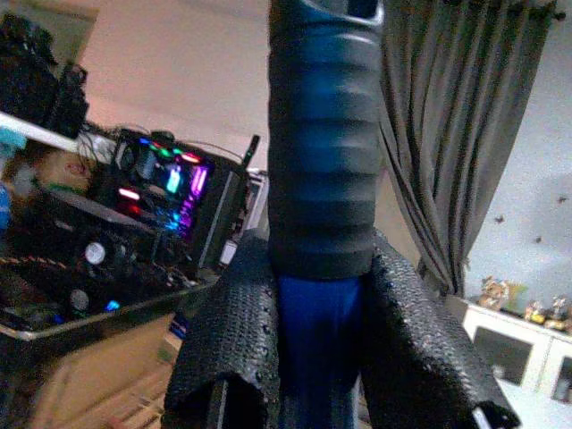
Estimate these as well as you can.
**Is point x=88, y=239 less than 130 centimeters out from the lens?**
Yes

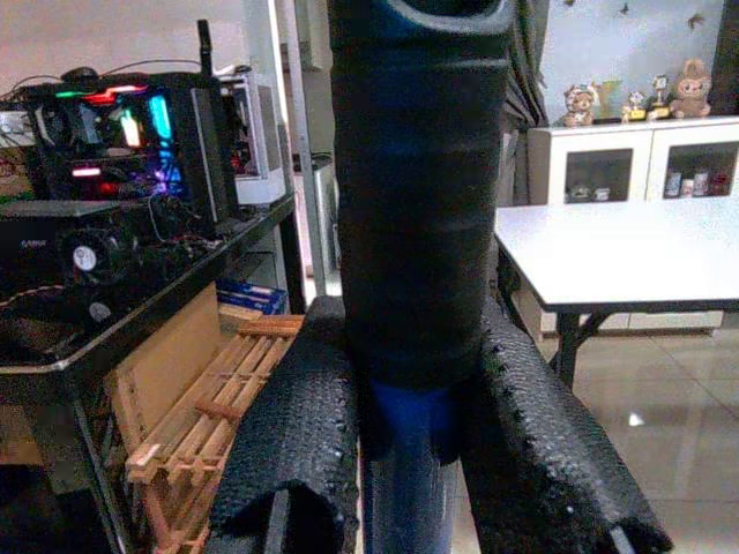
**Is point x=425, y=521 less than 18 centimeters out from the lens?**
Yes

